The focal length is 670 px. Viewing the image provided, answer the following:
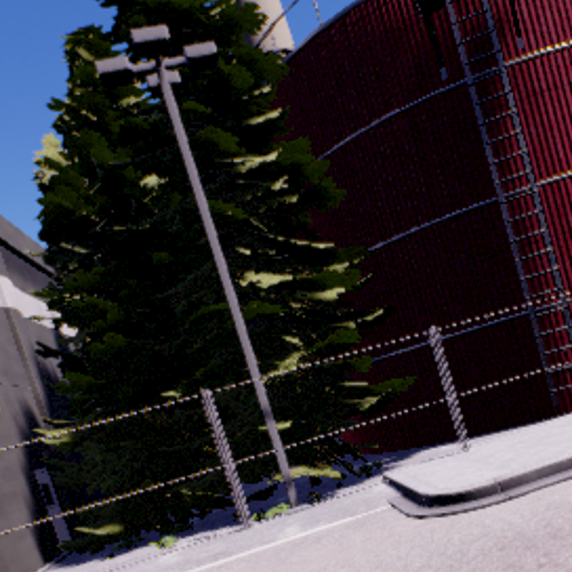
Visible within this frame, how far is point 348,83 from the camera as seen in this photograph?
2068 centimetres

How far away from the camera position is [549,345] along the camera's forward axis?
17.3 metres

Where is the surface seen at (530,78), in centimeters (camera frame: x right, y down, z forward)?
(642, -524, 1807)

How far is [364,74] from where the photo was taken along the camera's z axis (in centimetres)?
2026

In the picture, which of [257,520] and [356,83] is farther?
[356,83]

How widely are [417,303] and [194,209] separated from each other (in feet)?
21.0

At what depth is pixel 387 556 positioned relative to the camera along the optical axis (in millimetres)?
8784

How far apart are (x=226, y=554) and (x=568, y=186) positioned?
12554mm

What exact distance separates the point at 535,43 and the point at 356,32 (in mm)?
4931

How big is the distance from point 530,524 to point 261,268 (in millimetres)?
11243

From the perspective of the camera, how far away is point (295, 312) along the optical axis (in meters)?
17.4

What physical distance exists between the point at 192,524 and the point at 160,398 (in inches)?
138

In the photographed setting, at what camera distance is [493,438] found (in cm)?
1557

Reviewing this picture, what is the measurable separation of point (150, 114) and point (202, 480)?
960 centimetres

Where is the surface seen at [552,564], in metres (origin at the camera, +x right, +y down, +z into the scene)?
(2.77, 2.89, 6.30)

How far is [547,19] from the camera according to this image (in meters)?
18.1

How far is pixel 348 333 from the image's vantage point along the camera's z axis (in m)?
16.0

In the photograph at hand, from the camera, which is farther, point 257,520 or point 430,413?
point 430,413

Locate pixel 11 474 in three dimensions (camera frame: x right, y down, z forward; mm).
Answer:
(-6925, 4991, 18446)

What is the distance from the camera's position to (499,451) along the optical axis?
1332 cm
